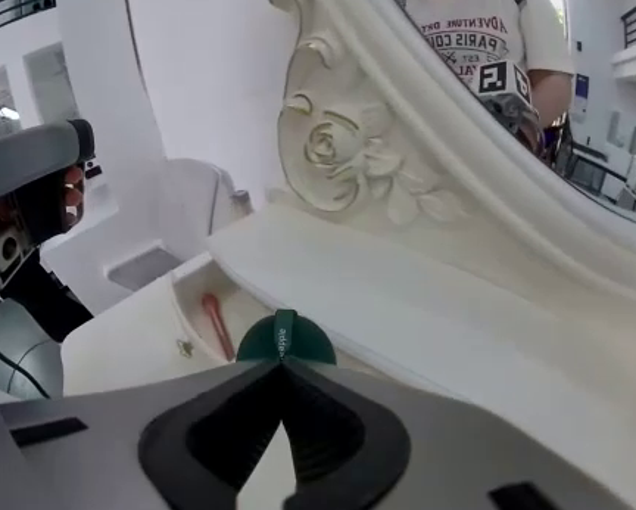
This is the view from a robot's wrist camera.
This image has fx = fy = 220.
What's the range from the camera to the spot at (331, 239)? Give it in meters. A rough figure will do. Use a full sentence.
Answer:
Along the camera's viewing axis, the spot at (331, 239) is 0.25 m out.
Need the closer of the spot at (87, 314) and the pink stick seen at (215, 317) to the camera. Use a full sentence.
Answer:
Of the spot at (87, 314) and the pink stick seen at (215, 317), the one in front from the camera's view is the pink stick seen at (215, 317).
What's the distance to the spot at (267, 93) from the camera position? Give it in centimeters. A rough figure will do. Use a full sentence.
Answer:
In this image, the depth of the spot at (267, 93) is roughly 27 cm.
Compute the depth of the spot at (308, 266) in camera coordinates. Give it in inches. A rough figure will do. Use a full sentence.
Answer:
Along the camera's viewing axis, the spot at (308, 266) is 8 in out.
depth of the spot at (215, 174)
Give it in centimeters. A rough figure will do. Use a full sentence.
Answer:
In this image, the depth of the spot at (215, 174) is roughly 44 cm.
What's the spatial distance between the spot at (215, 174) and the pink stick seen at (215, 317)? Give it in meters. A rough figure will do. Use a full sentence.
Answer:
The Euclidean distance from the spot at (215, 174) to the pink stick seen at (215, 317) measures 0.34 m.
